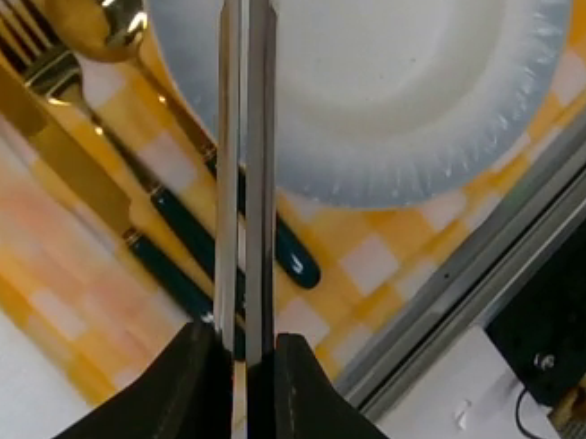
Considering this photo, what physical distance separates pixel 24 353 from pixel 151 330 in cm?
5.7

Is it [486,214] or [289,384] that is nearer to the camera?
[289,384]

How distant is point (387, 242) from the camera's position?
0.355 m

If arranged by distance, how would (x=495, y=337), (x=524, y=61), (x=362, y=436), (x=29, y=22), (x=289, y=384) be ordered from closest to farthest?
1. (x=362, y=436)
2. (x=289, y=384)
3. (x=29, y=22)
4. (x=524, y=61)
5. (x=495, y=337)

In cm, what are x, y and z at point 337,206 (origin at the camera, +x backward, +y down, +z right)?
(-34.6, -0.6, 2.2)

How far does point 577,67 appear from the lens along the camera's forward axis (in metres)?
0.377

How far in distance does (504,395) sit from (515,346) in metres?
0.030

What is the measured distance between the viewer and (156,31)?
0.902 ft

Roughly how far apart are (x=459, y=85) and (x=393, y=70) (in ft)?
0.106

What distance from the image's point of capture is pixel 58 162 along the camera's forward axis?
29.8 centimetres

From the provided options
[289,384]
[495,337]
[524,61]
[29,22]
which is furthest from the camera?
[495,337]

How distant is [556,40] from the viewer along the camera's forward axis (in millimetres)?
347

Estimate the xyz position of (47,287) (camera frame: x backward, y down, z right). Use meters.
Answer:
(-0.297, 0.029, -0.105)

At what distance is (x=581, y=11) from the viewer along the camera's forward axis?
0.375 m

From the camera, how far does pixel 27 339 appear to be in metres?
0.305

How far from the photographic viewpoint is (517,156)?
0.370m

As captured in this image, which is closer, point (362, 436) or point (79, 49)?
point (362, 436)

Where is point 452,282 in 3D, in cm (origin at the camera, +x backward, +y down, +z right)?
(-38.9, 3.5, 8.7)

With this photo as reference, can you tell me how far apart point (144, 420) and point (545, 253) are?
1.167ft

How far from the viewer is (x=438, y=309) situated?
38.8 centimetres

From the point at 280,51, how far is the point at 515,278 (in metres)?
0.188

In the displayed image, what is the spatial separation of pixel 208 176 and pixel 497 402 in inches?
8.50

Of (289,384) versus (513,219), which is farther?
(513,219)
